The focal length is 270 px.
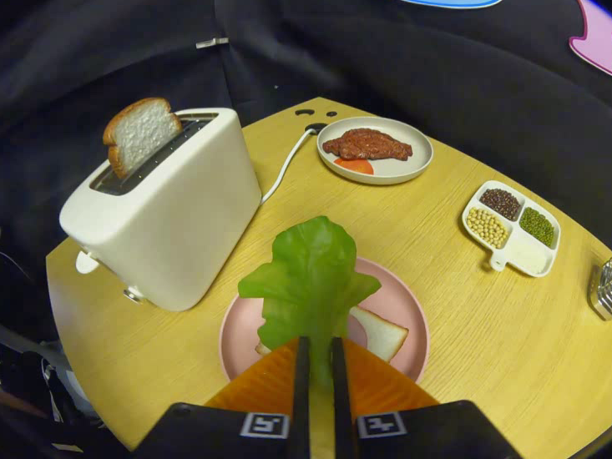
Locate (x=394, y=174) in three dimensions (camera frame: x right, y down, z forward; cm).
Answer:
(13.7, -10.1, 40.4)

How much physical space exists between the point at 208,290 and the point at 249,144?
0.335 metres

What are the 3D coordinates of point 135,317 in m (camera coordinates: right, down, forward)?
(-0.218, 0.124, 0.280)

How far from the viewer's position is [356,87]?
57.2cm

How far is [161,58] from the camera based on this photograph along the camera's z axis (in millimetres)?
554

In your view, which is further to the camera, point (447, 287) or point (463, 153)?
point (463, 153)

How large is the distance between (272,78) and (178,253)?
2.529 feet

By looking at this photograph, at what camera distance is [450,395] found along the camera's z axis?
193 mm

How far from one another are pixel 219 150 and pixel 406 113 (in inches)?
17.99

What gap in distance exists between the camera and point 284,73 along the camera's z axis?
2.313ft

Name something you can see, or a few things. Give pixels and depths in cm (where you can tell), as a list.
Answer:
- white toaster (171, 213): 21.4 cm
- divided white tray (511, 227): 29.6 cm
- pink plate (409, 317): 23.6 cm
- white plate (406, 167)
- green lettuce leaf (311, 284): 16.3 cm

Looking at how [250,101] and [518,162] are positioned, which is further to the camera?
[250,101]

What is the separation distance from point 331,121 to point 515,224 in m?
0.425

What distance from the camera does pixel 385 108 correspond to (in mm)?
560

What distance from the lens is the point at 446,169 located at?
1.336 feet

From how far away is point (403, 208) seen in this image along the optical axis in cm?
36.0

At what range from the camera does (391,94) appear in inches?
20.25

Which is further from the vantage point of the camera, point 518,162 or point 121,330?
point 518,162
